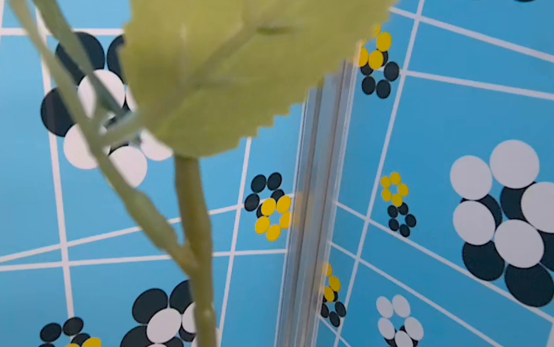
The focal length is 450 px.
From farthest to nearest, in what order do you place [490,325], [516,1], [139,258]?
[139,258], [490,325], [516,1]

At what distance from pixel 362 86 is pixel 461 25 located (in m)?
0.107

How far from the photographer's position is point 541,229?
1.238 feet

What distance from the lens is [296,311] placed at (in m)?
0.584

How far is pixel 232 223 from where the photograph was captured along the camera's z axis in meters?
0.508

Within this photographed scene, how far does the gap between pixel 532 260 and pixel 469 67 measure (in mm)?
147

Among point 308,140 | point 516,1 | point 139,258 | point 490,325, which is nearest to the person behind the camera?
point 516,1

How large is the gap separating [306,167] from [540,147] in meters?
0.222

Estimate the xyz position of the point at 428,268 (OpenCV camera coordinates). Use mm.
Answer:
(134, 82, 453)

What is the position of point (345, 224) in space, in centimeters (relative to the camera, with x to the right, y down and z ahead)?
(7.2, 5.3, 52.8)

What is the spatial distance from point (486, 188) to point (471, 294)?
87 mm

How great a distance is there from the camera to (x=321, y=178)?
52.8 cm

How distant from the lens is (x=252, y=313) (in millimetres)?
578

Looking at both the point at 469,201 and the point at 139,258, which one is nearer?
the point at 469,201

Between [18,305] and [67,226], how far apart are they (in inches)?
3.28

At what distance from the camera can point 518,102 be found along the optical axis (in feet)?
1.236

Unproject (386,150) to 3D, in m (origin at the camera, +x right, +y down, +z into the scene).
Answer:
(0.103, -0.022, 0.471)

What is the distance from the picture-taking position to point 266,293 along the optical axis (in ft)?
1.906

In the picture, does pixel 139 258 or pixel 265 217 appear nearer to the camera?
pixel 139 258

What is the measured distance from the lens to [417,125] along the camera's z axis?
0.442m

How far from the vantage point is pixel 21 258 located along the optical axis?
0.366 metres

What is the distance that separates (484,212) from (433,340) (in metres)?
0.129

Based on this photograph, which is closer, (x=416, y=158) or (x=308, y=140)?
(x=416, y=158)
